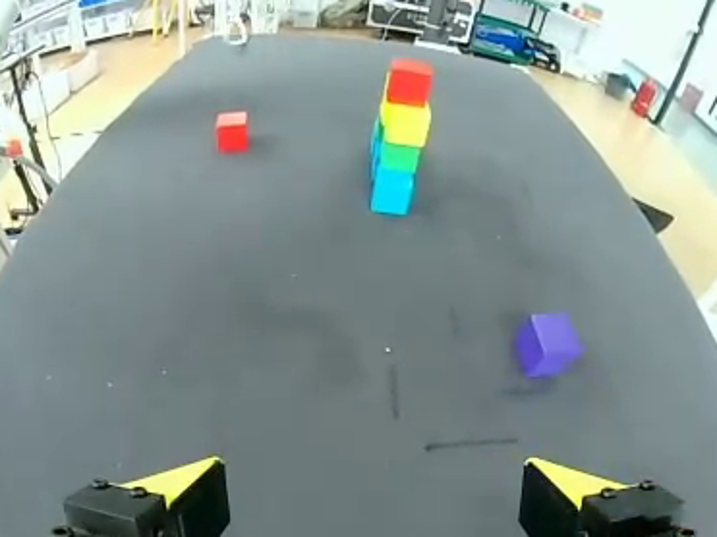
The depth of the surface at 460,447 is 20.3 cm.
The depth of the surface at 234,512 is 16.8 cm.
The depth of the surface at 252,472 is 18.4 cm.
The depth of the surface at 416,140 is 30.6 cm.
